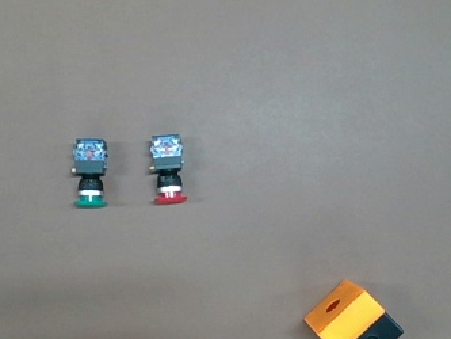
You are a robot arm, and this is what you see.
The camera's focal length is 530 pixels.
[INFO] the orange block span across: 7 cm
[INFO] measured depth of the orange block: 57 cm
